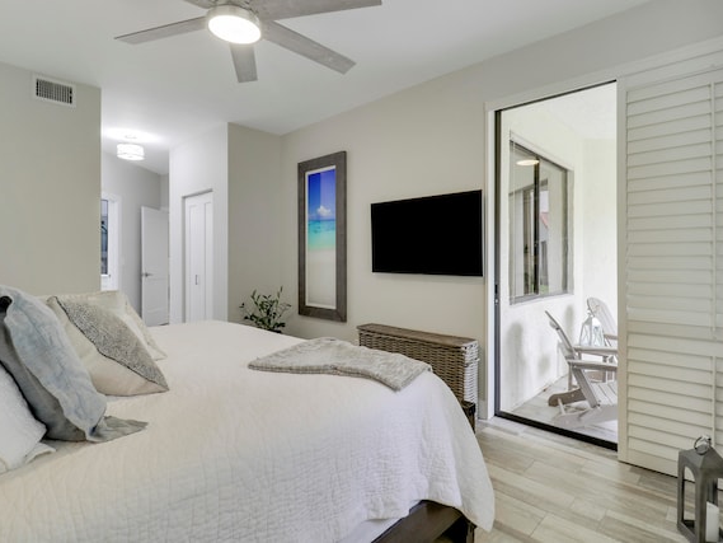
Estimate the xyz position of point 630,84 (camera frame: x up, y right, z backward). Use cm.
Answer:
(107, 154, -228)

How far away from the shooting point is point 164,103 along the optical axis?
148 inches

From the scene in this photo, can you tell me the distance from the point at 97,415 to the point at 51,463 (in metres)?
0.15

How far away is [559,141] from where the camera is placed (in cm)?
391

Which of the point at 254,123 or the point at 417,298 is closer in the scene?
the point at 417,298

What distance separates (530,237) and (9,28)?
4.12 metres

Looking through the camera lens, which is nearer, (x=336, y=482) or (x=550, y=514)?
(x=336, y=482)

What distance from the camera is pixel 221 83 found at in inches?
131

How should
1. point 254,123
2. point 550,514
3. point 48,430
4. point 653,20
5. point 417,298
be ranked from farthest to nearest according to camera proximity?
point 254,123
point 417,298
point 653,20
point 550,514
point 48,430

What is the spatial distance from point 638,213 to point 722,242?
1.30ft

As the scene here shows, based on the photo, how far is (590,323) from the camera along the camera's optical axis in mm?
4012

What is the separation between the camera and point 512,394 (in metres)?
3.23

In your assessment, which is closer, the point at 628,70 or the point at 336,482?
the point at 336,482

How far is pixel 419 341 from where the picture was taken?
3.04m

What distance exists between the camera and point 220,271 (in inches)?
171

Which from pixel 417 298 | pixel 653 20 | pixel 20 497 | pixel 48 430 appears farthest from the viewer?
pixel 417 298

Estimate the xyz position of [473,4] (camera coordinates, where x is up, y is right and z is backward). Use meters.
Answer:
(1.55, 0.65, -2.31)

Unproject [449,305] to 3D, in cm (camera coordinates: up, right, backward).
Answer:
(-28, 70, -318)

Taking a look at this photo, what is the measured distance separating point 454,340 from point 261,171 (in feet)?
9.59

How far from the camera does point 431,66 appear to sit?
305 cm

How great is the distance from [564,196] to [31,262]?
488 cm

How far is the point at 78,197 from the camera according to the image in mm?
3410

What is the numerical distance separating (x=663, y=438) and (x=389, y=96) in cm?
318
